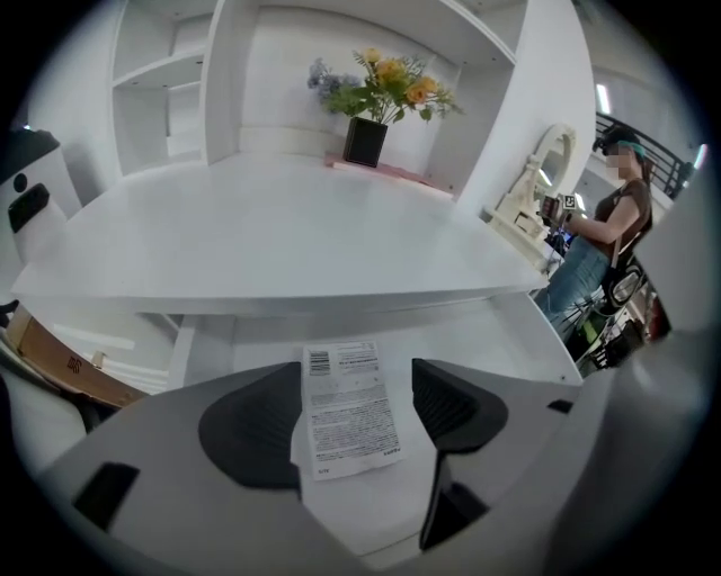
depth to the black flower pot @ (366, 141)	36 cm
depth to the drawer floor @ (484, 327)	28 cm
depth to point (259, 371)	7 cm
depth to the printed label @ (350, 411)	14 cm
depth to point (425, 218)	27 cm
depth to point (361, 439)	13 cm
